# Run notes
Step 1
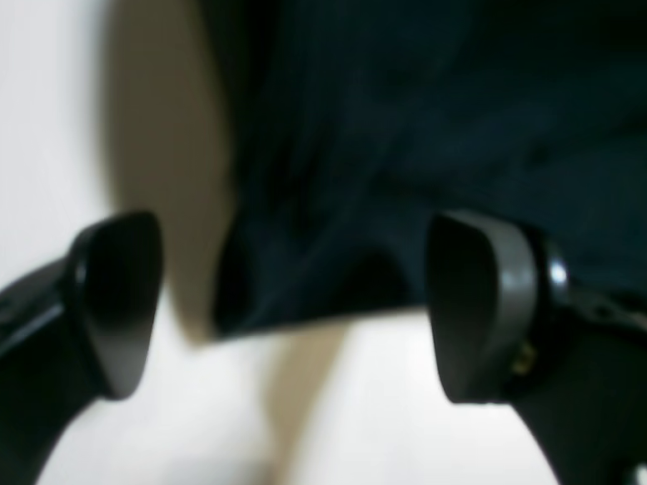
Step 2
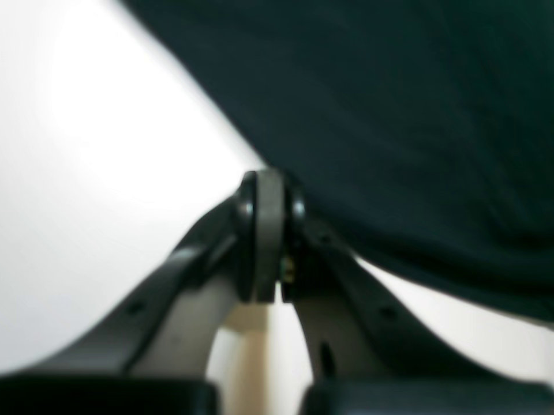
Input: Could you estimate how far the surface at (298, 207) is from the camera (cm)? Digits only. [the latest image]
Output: 9.8
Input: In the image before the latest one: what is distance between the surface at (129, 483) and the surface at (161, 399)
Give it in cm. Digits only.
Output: 2.8
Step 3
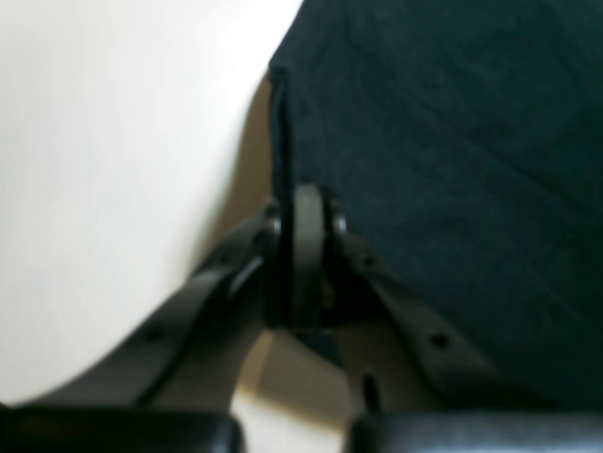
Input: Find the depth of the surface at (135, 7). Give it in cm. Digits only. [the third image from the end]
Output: 11.1
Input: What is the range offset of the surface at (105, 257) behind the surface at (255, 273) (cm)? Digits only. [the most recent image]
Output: 5.7
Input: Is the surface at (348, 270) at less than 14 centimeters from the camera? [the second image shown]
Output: yep
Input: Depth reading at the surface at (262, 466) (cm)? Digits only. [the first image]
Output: 14.4
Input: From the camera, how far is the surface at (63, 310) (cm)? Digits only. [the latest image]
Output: 13.7
